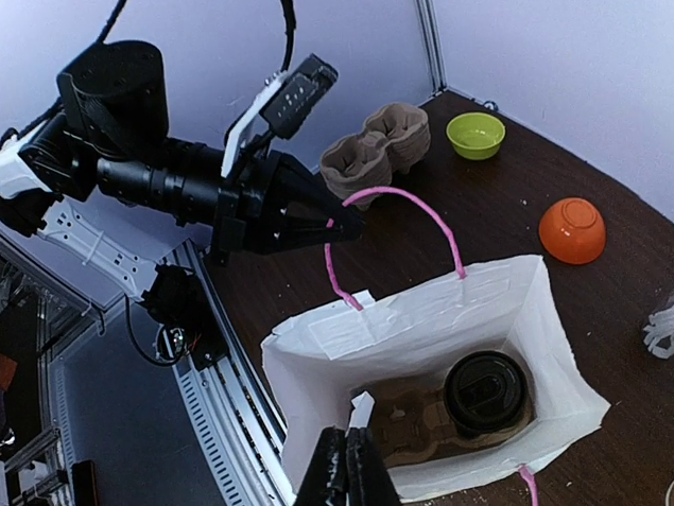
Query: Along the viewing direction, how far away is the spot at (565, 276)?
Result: Roughly 0.469 metres
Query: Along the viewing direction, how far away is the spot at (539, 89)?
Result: Roughly 0.583 metres
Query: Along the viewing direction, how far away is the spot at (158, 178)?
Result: Roughly 0.226 metres
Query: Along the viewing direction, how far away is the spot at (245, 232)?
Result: Roughly 0.244 metres
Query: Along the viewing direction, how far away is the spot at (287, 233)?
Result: Roughly 0.266 metres
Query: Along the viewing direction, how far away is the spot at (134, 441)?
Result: Roughly 0.519 metres
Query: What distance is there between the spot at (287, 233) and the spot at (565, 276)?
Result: Roughly 0.435 metres
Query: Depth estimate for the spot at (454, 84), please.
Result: Roughly 0.808 metres
